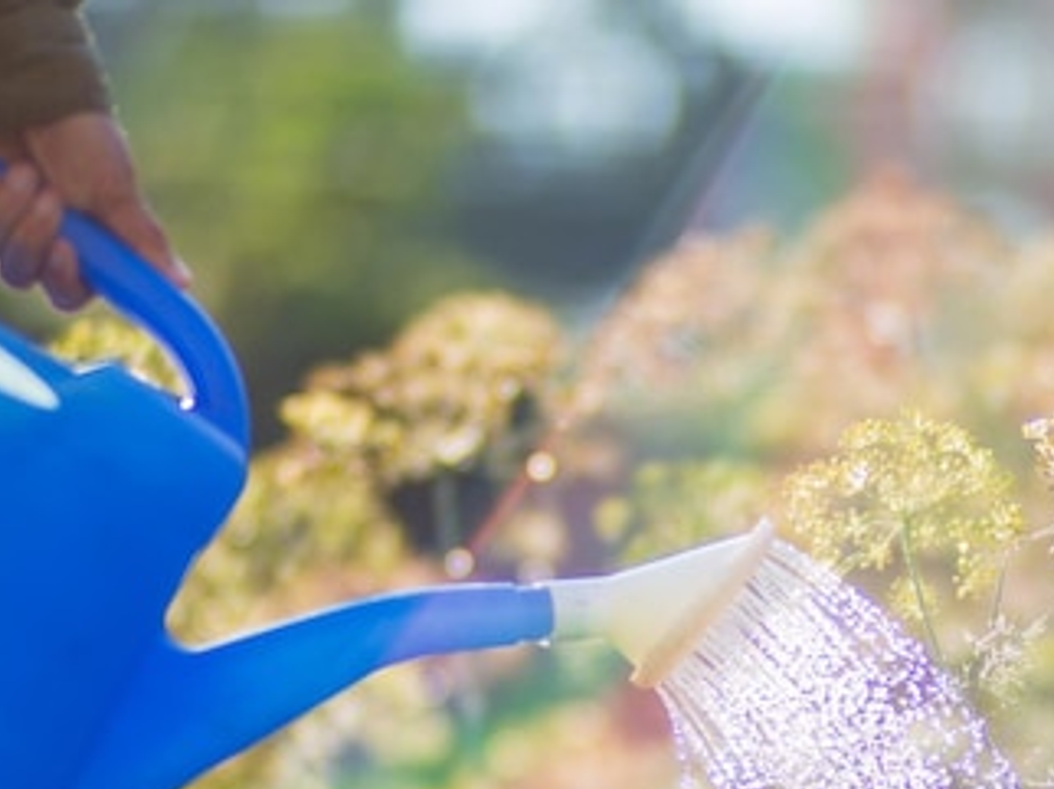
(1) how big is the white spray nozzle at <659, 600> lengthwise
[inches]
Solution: 3.6 in, roughly.
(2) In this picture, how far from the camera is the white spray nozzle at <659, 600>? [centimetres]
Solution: Looks like 145.5 cm.
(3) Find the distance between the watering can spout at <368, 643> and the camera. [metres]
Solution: Maybe 1.419 m.
